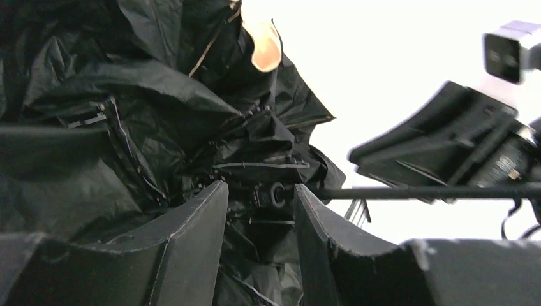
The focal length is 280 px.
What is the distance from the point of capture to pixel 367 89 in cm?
68.4

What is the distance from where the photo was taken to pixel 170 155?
31.7cm

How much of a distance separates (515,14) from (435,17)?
126mm

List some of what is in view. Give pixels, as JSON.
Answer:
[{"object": "slider", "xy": [274, 194]}]

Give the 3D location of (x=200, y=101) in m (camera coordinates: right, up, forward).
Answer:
(-0.060, 0.049, 0.244)

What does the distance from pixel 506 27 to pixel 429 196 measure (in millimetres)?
163

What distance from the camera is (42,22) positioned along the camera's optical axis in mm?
208

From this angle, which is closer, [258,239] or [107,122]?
[107,122]

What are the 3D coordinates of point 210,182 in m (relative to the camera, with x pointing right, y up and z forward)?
(-0.070, -0.031, 0.329)

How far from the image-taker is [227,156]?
0.35m

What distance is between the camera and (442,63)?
1.917 ft

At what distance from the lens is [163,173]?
304mm

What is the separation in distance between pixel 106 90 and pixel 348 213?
645 mm

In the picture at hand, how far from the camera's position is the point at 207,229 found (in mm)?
103

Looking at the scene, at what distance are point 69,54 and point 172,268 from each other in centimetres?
23.6

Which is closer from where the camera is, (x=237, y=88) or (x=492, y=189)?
(x=492, y=189)

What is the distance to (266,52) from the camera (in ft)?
0.97

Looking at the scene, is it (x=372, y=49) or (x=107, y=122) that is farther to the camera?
(x=372, y=49)
